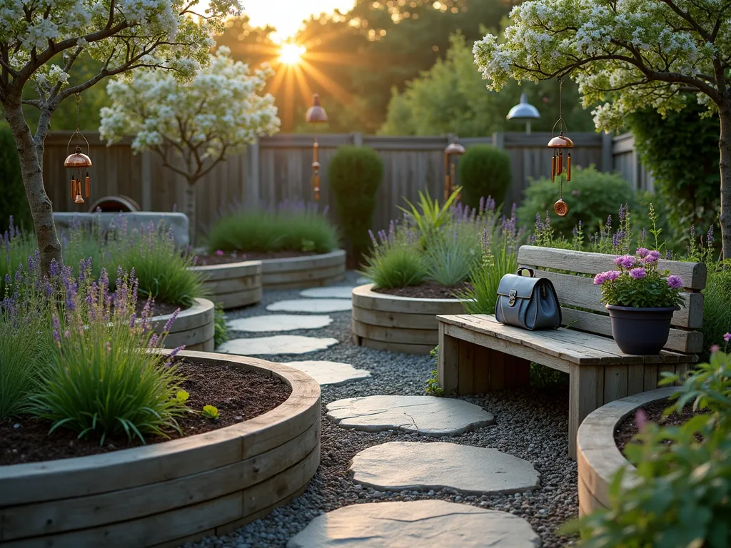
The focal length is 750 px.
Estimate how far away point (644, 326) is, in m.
3.174
